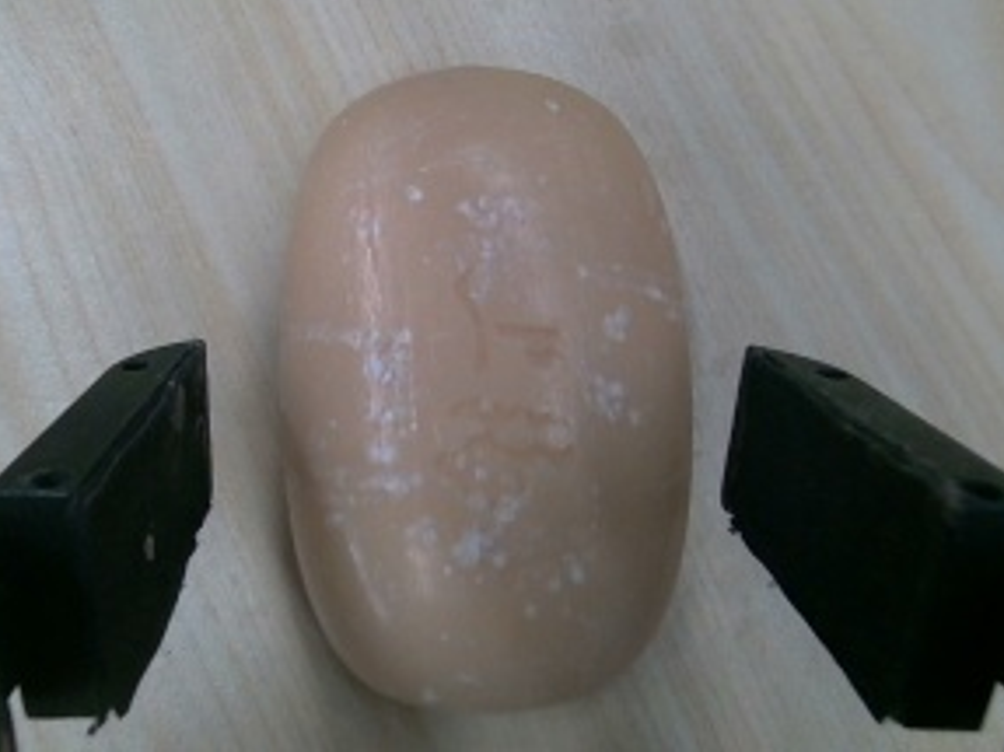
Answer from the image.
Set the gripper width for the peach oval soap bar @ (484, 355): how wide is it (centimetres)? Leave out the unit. 5.6
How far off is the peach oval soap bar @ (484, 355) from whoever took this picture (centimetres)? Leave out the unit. 9.9
